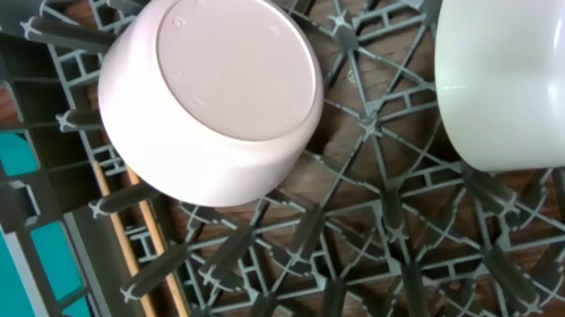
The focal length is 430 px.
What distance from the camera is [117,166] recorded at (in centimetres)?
31.9

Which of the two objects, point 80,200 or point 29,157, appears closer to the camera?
point 80,200

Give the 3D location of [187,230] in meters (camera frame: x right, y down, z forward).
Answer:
(-0.073, 0.056, 0.326)

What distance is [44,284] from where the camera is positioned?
0.830ft

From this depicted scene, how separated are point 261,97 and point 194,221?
5.32 inches

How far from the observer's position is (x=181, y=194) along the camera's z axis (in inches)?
8.33

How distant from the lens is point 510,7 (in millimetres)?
162

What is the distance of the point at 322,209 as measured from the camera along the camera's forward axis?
293 millimetres

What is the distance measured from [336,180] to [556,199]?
14.0 centimetres

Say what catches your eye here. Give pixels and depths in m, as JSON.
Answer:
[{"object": "white bowl", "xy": [551, 58], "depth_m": 0.157}, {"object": "pink bowl", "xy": [211, 90], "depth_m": 0.194}]

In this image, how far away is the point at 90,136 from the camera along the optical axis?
0.320m

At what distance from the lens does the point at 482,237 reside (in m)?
0.278

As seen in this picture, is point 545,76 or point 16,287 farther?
point 16,287

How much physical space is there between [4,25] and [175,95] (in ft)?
0.567

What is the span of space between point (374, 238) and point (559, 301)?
5.14 inches

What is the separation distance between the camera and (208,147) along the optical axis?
0.190m

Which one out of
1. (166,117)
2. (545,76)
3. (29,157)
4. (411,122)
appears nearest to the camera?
(545,76)

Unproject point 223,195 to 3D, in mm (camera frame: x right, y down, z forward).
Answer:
(-30, 19, 214)
